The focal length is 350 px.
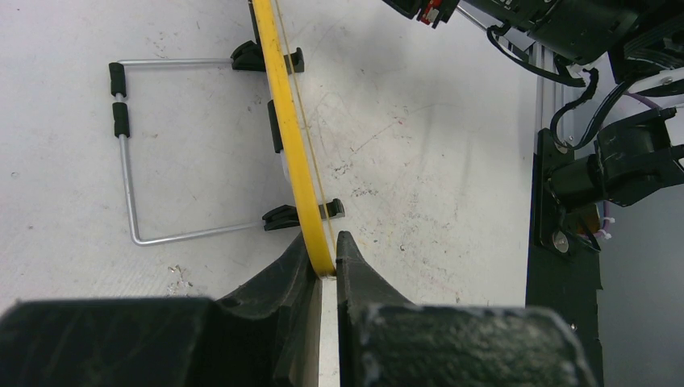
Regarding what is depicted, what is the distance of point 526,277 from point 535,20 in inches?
11.77

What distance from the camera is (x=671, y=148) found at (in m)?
0.35

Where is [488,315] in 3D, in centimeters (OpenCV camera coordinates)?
(1.5, 1.2, 3.4)

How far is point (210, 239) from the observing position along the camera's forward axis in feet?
0.91

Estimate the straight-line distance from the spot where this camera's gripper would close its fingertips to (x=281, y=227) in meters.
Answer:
0.16

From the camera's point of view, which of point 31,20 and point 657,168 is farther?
point 657,168

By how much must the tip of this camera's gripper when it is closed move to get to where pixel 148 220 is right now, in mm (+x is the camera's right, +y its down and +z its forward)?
(-140, 0, 113)

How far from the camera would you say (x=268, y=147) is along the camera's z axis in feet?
1.06

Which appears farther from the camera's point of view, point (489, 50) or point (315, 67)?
point (489, 50)

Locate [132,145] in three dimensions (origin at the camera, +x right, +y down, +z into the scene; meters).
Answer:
(-0.164, -0.041, 0.274)

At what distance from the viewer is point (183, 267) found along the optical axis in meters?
0.26

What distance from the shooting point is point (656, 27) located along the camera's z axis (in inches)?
8.75

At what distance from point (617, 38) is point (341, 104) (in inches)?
9.28

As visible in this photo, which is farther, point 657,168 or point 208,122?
point 657,168

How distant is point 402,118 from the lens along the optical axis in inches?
16.16

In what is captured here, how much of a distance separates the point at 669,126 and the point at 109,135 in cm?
53.0

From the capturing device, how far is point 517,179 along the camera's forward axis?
47.1 cm

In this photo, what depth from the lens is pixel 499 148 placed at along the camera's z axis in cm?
47.4

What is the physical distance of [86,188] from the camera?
251 millimetres

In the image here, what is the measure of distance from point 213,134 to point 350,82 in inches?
6.61

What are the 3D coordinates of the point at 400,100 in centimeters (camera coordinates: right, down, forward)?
(7.2, -11.7, 41.8)

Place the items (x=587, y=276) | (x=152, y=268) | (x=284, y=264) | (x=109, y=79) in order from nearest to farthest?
(x=284, y=264)
(x=152, y=268)
(x=109, y=79)
(x=587, y=276)

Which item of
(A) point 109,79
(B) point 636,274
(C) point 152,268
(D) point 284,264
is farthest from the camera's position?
(B) point 636,274

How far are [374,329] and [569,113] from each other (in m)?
0.68

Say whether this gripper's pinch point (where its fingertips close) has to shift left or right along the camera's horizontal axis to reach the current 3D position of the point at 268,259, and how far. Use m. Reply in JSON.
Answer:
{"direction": "left", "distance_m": 0.055}

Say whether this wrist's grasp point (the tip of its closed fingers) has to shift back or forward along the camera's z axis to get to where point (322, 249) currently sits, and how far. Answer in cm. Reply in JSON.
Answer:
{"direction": "back", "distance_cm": 4.8}

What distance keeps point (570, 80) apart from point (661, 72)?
57 millimetres
